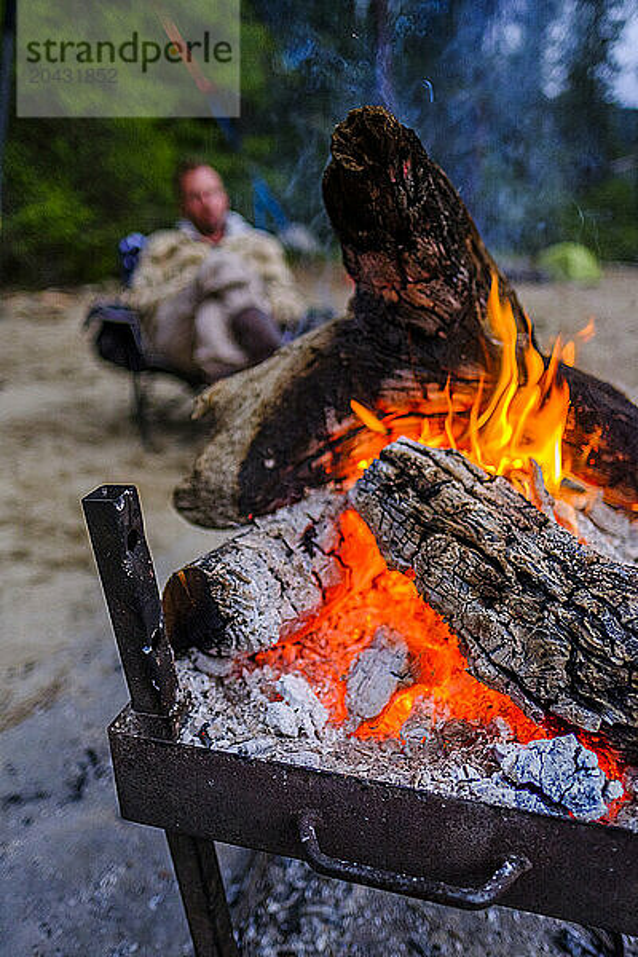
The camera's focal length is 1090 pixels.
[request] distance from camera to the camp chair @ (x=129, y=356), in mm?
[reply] It's 4491 mm away.
